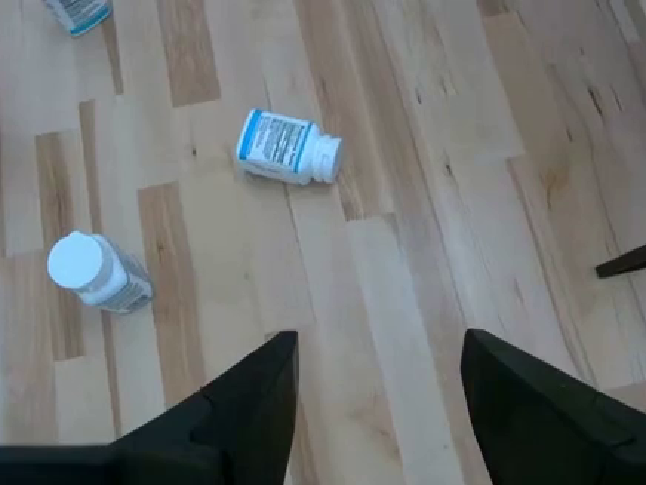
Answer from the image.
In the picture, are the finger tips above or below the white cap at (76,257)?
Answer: The finger tips appear below the white cap at (76,257) in the picture.
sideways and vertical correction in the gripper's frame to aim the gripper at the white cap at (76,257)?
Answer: The in-plane displacement from the gripper axis to the white cap at (76,257) amounts to 195mm left and 53mm down.
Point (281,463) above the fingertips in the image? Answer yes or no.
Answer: No.
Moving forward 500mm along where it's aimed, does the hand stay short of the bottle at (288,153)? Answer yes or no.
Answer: No.
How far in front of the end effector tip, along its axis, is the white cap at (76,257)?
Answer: To be level with the white cap at (76,257), the gripper must still advance 219mm.
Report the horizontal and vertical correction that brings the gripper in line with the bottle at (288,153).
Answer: Aiming the tool tip at the bottle at (288,153) without moving forward requires 54mm left and 6mm up.
